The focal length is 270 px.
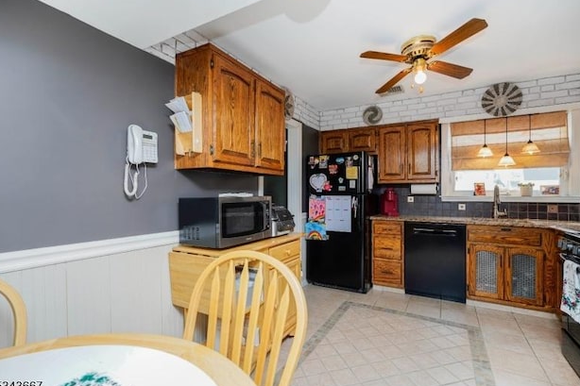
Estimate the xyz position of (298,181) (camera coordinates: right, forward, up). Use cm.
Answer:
(12, 349, 15)

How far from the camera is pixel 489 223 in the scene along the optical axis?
273 cm

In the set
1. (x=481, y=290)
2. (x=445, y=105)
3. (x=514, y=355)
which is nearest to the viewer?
(x=514, y=355)

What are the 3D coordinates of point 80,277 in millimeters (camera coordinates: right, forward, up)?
(-1080, 1425, -439)

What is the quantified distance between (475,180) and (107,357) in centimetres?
383

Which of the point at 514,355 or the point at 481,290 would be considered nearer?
the point at 514,355

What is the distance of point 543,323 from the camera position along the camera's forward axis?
245 centimetres

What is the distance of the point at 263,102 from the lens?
222cm

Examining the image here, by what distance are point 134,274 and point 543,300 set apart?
11.4 ft

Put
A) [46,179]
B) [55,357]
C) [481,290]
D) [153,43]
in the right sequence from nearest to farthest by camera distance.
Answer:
[55,357] → [46,179] → [153,43] → [481,290]

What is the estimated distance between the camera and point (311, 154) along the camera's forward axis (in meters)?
3.75

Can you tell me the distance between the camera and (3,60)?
121 centimetres

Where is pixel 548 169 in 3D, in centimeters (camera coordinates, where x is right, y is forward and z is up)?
(287, 296, 26)

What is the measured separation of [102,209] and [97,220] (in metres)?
0.06

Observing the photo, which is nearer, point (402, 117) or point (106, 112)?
point (106, 112)

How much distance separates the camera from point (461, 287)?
9.50 feet

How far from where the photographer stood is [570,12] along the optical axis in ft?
5.98

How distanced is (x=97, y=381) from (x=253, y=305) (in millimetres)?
434

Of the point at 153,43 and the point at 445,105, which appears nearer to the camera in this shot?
the point at 153,43

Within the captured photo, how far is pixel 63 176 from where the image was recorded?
138 cm

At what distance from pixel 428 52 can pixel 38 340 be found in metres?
2.89

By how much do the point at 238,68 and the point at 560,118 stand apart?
3338mm

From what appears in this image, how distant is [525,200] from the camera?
2990 millimetres
